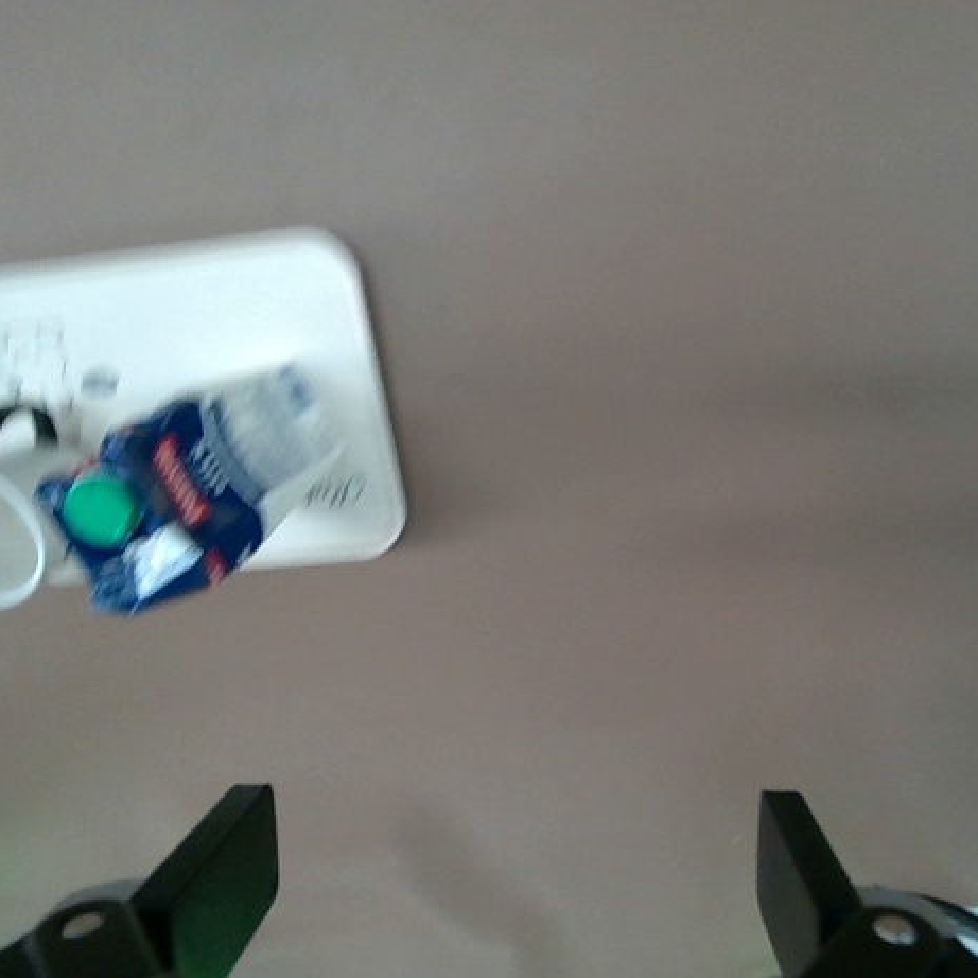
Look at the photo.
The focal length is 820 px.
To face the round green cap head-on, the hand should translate 21 centimetres to the left and 4 centimetres up.
